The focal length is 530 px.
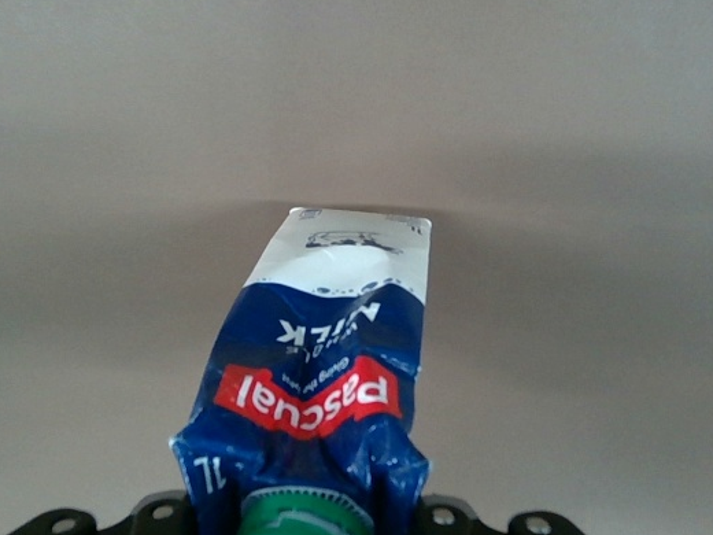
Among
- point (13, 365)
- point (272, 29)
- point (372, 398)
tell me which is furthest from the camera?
point (13, 365)

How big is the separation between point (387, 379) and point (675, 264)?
0.953 ft

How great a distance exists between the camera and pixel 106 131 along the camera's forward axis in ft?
1.039

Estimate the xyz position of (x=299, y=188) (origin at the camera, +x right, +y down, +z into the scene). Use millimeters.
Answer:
(-35, -48, 327)

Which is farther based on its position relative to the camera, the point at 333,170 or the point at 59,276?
the point at 59,276

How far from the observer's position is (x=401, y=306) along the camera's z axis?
16.3cm

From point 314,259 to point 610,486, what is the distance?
0.349 meters

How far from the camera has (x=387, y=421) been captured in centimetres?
11.5

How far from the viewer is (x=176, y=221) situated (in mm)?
337

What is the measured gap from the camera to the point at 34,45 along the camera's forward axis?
300 millimetres

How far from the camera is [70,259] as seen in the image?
0.348 metres

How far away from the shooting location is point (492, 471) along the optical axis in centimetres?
40.4

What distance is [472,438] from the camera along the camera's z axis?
0.393m

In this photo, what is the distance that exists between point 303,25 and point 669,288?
11.04 inches

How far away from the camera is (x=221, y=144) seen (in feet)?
1.044

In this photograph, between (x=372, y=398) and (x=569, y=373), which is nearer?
(x=372, y=398)

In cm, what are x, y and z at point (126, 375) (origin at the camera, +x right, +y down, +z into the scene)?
(-16.7, 7.8, 38.0)

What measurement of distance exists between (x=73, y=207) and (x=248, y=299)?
0.229 metres

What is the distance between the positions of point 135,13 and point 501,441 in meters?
0.369

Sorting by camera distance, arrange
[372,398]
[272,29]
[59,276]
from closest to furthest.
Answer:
[372,398]
[272,29]
[59,276]

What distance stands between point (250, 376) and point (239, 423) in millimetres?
16

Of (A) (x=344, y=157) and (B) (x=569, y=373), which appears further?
(B) (x=569, y=373)

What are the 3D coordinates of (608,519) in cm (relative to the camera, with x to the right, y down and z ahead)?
(20.1, 20.1, 41.9)
